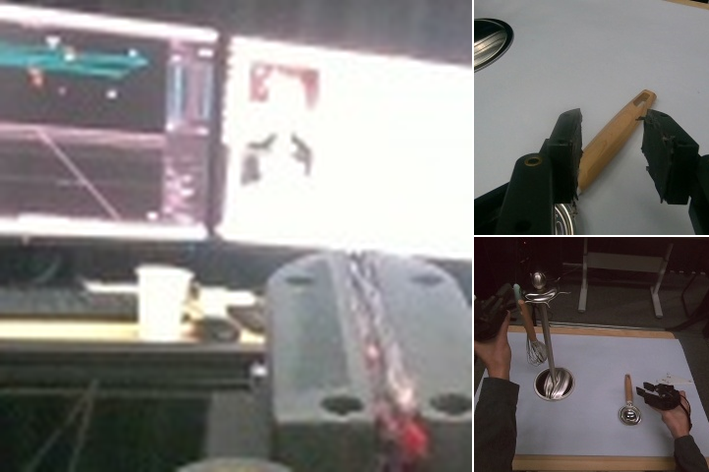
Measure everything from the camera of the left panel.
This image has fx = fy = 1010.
Q1. camera-to-point at <257, 154> minus camera-to-point at <201, 367>?
A1. 0.56 m

Q2. As seen in the photo, which lies farther from the camera: the point at <224, 94> or the desk at <44, 317>?
A2. the point at <224, 94>

Q3. How far are the point at <192, 210> and the desk at <44, 317> from each other?
A3. 0.34 m

Q4. Estimate the real-world distance between the point at <6, 214> and the point at <358, 210>.
A4. 0.59 m

